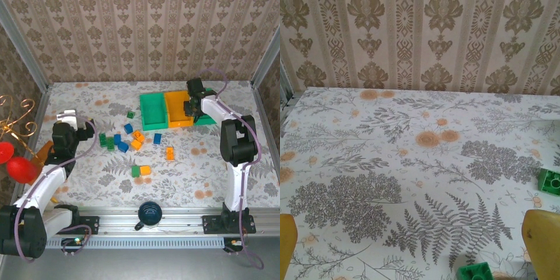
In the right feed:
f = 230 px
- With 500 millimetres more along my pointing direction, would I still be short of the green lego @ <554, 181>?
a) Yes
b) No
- b
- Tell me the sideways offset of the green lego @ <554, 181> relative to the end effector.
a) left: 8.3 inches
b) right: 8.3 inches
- b
